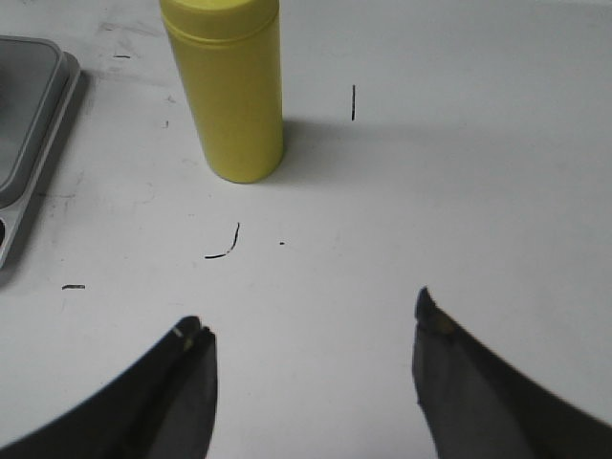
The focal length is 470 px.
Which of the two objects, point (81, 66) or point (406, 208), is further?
point (81, 66)

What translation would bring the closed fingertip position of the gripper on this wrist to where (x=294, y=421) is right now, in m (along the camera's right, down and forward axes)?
(-0.009, 0.094, 0.177)

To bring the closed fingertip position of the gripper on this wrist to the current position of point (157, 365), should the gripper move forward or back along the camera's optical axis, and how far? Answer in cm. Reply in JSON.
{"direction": "back", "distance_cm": 2.9}

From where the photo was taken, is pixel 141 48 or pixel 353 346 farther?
pixel 141 48

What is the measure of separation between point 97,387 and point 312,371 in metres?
0.137

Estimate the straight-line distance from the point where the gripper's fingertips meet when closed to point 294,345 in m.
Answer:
0.204

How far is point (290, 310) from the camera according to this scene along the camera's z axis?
0.324m

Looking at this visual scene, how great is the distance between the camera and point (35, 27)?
0.434 meters

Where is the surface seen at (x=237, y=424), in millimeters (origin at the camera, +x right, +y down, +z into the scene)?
(-40, 127, 292)

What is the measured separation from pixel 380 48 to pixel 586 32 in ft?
0.648

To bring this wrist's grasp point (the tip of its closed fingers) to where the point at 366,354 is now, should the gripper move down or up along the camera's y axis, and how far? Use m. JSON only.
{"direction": "down", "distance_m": 0.058}

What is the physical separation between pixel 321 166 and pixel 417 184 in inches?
3.01

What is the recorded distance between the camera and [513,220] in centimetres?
35.8

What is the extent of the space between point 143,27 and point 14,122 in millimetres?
155

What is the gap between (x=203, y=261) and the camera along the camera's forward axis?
1.113 feet

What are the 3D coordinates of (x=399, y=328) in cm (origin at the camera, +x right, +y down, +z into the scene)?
(6.5, 7.5, 32.0)

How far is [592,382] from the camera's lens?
0.306 m

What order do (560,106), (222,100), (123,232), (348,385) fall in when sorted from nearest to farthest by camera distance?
(222,100), (348,385), (123,232), (560,106)

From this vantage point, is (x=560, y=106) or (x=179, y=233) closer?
(x=179, y=233)

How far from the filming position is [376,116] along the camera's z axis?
0.399 meters

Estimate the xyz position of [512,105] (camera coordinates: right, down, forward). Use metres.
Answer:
(0.179, -0.097, 0.406)

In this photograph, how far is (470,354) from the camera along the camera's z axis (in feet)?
0.289

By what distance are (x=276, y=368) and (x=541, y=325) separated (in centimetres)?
18.1

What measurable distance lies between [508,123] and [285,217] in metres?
0.206

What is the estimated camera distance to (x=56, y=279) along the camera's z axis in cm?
33.0

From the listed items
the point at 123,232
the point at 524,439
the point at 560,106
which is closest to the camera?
the point at 524,439

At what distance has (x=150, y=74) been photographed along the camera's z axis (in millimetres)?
414
